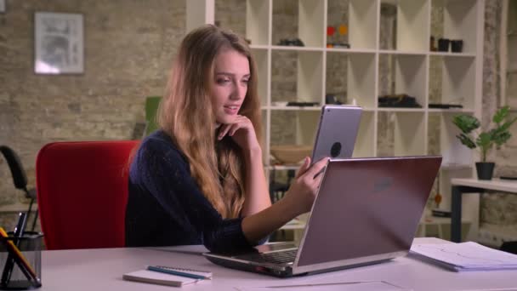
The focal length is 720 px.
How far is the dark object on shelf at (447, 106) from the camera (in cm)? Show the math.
Opposite edges: (428, 105), (462, 107)
Physical size across the line of sight ~ 26.5 cm
Size in the image = sqrt((462 - 428)**2 + (107 - 105)**2) = 34 px
Distance = focal length * physical size / size in the image = 720 * 26.5 / 34 = 561.2 cm
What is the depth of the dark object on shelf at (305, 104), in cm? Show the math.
Opposite edges: (286, 104), (319, 104)
Physical size across the line of sight ~ 23.3 cm
Size in the image = 319 - 286 = 33 px
Distance = focal length * physical size / size in the image = 720 * 23.3 / 33 = 508.4 cm
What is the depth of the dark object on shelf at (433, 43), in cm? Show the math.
Opposite edges: (433, 35), (433, 51)
Physical size across the line of sight ~ 12.0 cm
Size in the image = 51 - 35 = 16 px
Distance = focal length * physical size / size in the image = 720 * 12.0 / 16 = 540.0 cm
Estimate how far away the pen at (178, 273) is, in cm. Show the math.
Opposite edges: (146, 267), (211, 277)
Physical size across the line of sight ~ 13.7 cm
Size in the image = sqrt((211 - 146)**2 + (277 - 267)**2) = 66 px
Distance = focal length * physical size / size in the image = 720 * 13.7 / 66 = 149.5 cm
